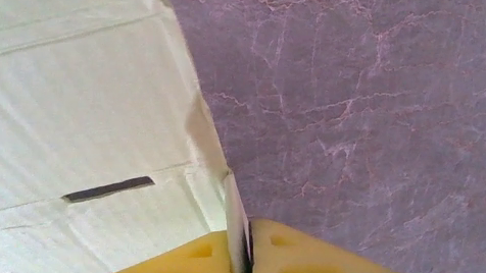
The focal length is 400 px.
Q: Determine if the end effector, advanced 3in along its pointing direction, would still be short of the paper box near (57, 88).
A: no
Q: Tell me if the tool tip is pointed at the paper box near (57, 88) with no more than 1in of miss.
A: no
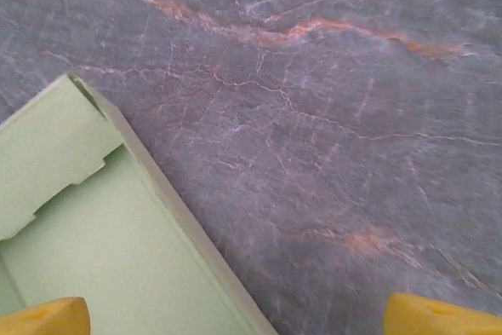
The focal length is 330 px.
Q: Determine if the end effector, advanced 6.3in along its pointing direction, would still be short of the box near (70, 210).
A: no
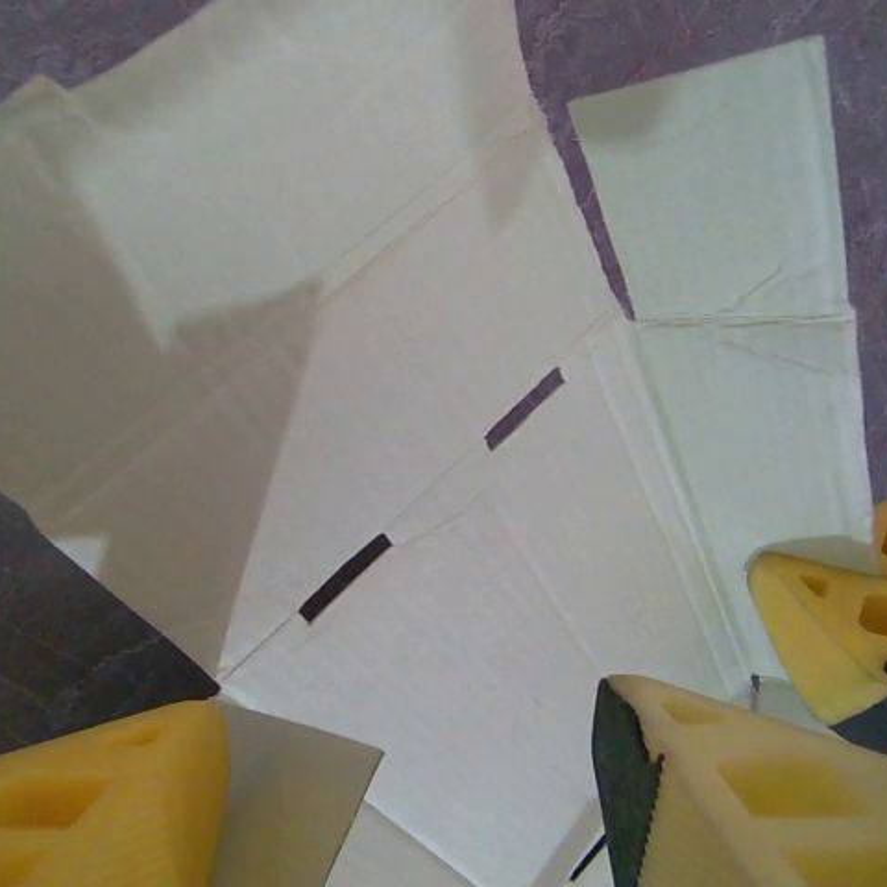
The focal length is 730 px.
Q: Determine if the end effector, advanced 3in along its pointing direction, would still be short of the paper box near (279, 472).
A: no
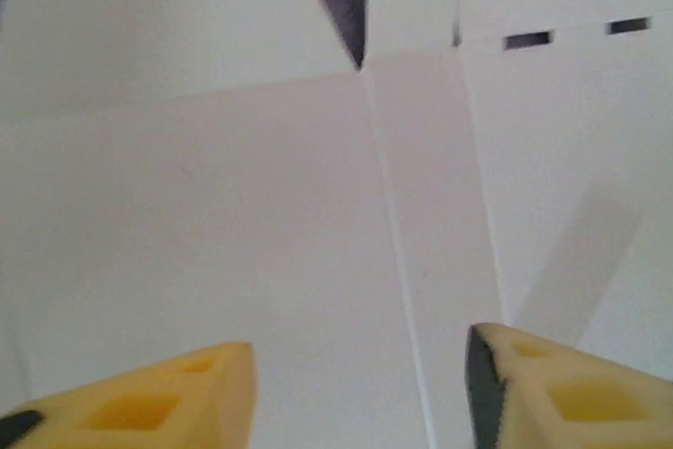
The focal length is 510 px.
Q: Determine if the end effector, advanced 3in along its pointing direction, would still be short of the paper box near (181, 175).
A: no
